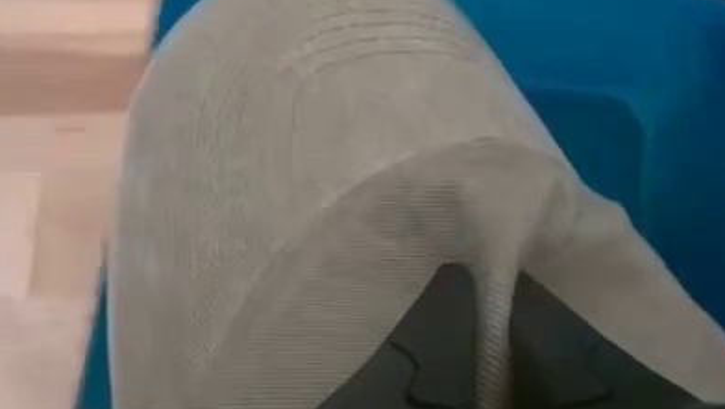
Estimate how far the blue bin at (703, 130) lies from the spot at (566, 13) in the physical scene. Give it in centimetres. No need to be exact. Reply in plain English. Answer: Measured in 3D, the distance from the spot at (566, 13) to the blue bin at (703, 130) is 7 centimetres.
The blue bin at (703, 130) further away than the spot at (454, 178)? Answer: Yes.
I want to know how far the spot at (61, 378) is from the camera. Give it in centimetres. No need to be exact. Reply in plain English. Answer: The camera is separated from the spot at (61, 378) by 22 centimetres.
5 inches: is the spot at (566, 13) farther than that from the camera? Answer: Yes.
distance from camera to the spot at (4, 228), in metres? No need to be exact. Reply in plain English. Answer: The range from the camera to the spot at (4, 228) is 0.23 metres.
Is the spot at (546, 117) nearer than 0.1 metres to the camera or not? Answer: No.
